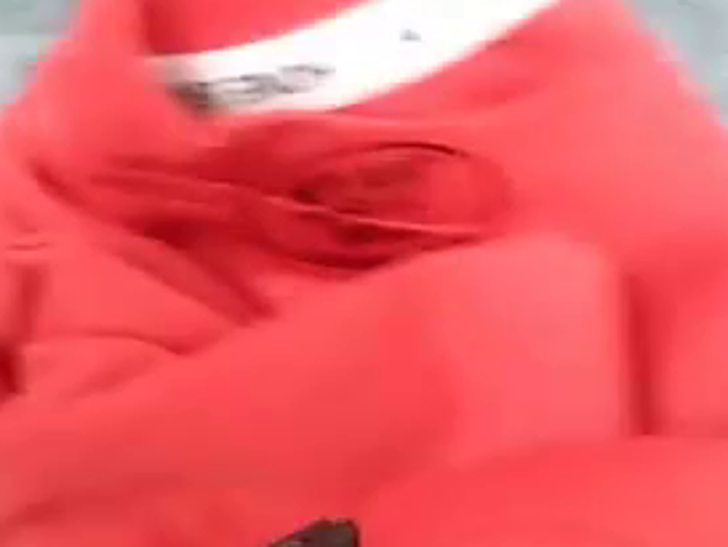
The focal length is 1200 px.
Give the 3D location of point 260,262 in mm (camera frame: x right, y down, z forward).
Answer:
(-13, -1, 154)

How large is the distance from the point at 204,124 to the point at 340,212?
20mm

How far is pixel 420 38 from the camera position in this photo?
15.9 cm

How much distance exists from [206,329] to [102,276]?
0.045 feet

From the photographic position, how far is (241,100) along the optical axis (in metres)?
0.15

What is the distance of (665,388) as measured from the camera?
15.2 centimetres

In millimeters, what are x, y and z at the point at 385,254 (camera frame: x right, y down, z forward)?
(3, -2, 155)

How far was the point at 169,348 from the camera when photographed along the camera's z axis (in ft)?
0.48

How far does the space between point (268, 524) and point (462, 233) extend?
0.04 meters

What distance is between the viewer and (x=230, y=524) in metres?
0.14

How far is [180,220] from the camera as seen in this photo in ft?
0.50

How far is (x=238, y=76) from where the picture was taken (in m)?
0.16

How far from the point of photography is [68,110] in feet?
0.49

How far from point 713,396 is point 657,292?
0.60 inches

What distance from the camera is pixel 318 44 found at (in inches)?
6.21

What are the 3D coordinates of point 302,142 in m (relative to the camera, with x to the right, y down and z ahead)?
(-0.008, -0.016, 0.154)
